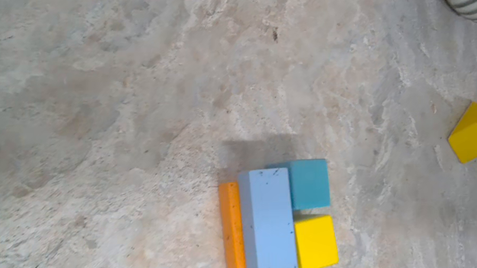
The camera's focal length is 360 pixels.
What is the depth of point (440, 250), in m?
0.318
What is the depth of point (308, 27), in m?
0.282
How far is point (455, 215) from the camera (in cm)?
33.1
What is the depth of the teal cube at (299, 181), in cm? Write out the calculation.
Actual size ≈ 3.1 cm
Edge pixels: (297, 160), (303, 210)
Apparent size = √((303 − 297)² + (210 − 160)²) = 50 px
Distance from the camera = focal length × actual size ÷ apparent size = 360 × 3.1 ÷ 50 = 22.3 cm
